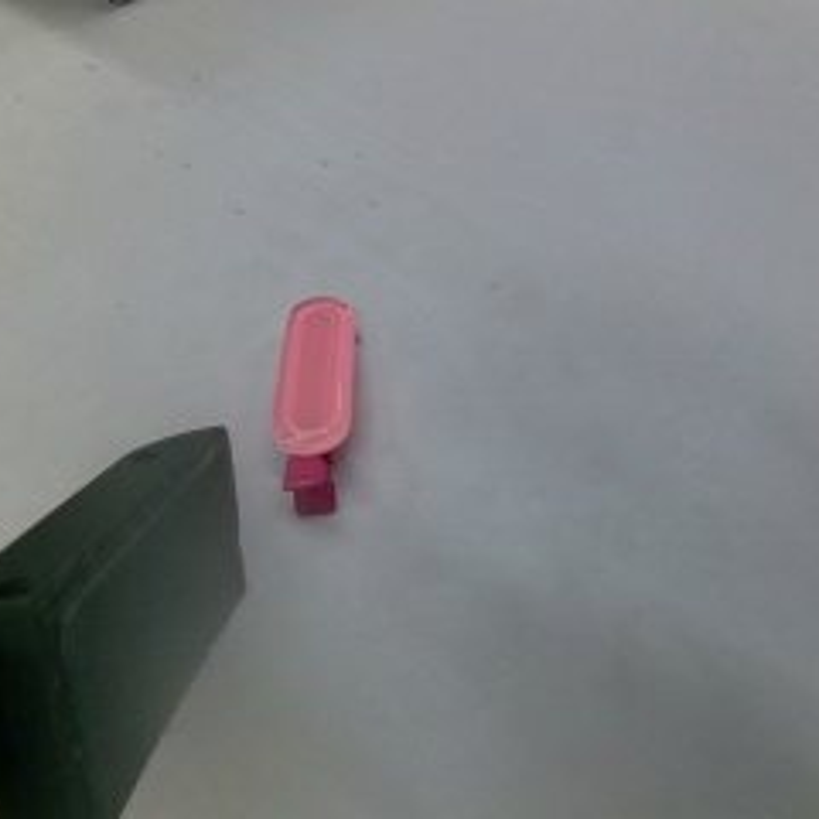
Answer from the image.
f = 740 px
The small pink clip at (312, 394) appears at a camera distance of 15.1 cm.
